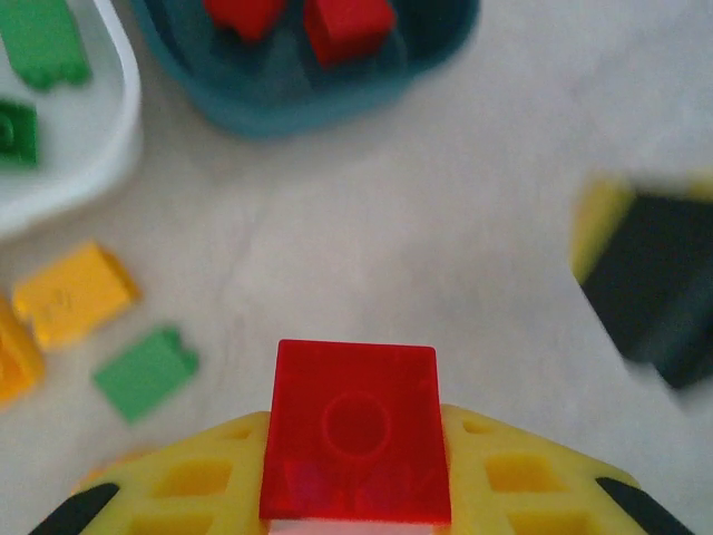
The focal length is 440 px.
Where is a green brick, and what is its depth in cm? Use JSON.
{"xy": [154, 367], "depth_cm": 21.3}
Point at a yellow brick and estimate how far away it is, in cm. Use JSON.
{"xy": [82, 290], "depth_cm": 19.5}
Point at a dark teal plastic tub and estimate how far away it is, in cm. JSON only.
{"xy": [269, 89], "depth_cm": 25.2}
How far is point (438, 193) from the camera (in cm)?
27.3
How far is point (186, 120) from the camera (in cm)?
24.2
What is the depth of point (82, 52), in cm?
22.0
